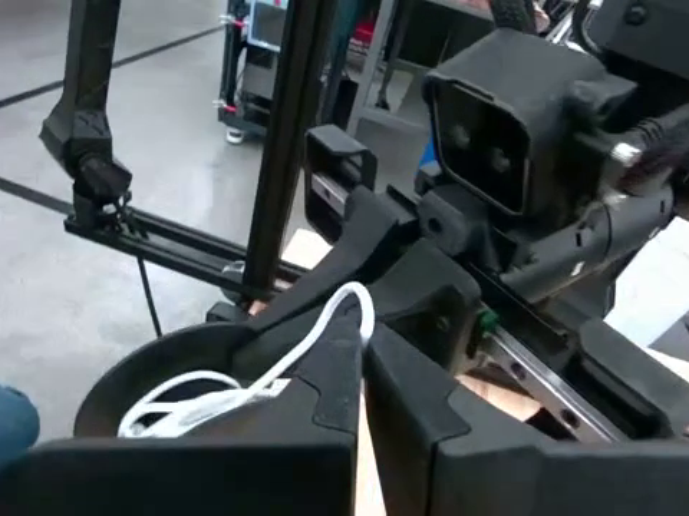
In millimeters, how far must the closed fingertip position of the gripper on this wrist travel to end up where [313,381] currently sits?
38

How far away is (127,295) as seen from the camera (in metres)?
1.505

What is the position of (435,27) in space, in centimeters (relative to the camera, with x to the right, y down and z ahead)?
(57.9, -147.6, 301.1)

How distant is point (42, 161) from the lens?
1965 millimetres

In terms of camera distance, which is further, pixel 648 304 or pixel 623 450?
pixel 648 304

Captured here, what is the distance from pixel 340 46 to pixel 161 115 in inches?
43.91

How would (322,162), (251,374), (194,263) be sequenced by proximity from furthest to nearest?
1. (194,263)
2. (322,162)
3. (251,374)

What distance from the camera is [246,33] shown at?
84.05 inches

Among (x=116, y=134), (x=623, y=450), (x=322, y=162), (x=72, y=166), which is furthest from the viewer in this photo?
(x=116, y=134)

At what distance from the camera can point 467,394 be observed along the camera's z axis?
0.234 ft

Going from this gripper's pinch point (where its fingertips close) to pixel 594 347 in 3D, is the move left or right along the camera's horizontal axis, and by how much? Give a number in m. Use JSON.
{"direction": "right", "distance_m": 0.066}

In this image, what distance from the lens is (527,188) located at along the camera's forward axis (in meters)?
0.147

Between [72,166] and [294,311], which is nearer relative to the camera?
[294,311]

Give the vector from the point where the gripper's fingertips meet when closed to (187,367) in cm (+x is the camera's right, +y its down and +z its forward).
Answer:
(-5.1, 1.4, 2.7)

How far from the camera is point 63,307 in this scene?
1.402 metres

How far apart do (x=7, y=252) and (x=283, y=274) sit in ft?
4.543

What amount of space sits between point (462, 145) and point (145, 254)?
0.541m

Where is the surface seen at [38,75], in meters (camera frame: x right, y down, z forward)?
(-1.792, -1.070, 2.596)

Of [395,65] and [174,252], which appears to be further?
[395,65]

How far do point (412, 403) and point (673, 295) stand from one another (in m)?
1.873

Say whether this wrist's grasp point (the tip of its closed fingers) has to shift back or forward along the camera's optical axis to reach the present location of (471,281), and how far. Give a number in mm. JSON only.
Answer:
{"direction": "forward", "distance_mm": 35}

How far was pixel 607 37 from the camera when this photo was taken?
0.546 feet

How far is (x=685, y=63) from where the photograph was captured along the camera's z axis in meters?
0.156

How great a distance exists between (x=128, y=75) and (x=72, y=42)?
2.805 m

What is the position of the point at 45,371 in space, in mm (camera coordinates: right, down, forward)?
(-825, 315, 1223)

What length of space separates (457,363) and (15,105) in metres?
2.867

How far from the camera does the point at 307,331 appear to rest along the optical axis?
14.8cm
